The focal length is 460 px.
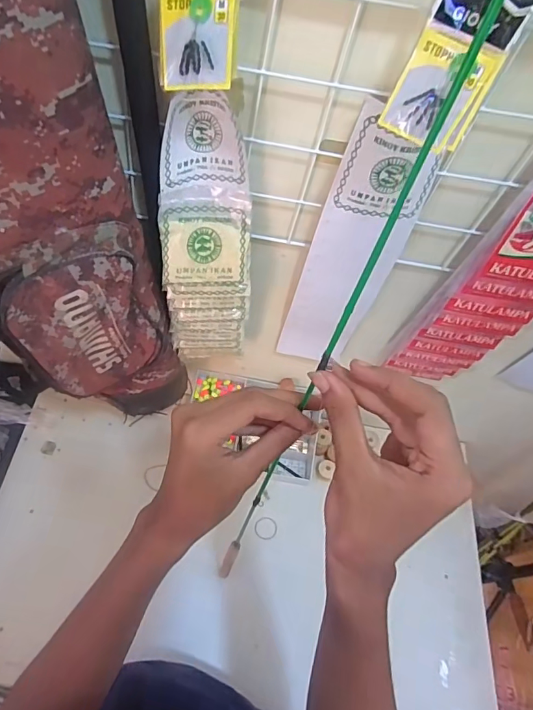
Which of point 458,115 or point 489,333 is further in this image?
point 489,333

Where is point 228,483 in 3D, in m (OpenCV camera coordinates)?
(-0.029, 0.089, 0.315)

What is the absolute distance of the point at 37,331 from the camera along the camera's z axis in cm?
44.0

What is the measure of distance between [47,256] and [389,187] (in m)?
0.317

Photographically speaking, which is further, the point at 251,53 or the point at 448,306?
the point at 448,306

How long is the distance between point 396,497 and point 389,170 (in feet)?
0.948

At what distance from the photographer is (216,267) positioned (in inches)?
19.75

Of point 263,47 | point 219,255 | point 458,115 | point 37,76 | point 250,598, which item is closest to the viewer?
point 37,76

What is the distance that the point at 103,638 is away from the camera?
32.8cm

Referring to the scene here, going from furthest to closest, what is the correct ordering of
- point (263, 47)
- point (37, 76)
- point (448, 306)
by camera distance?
point (448, 306)
point (263, 47)
point (37, 76)

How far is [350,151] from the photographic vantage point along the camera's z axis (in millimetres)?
424

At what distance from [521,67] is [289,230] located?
233 millimetres

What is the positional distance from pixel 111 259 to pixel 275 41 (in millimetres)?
224

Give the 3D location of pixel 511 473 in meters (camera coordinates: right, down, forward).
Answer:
(0.477, 0.237, 0.977)

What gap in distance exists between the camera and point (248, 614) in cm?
71.3

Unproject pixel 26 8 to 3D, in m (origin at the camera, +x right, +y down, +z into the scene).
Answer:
(-0.151, -0.216, 0.271)

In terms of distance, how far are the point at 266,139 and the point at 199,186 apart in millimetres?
79

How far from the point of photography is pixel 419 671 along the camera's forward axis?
0.745 meters

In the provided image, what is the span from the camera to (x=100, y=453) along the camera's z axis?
79.3cm

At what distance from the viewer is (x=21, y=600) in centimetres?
66.8

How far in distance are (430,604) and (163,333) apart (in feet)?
2.047

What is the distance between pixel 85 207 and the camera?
1.272 ft

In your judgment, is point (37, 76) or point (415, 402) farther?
point (37, 76)
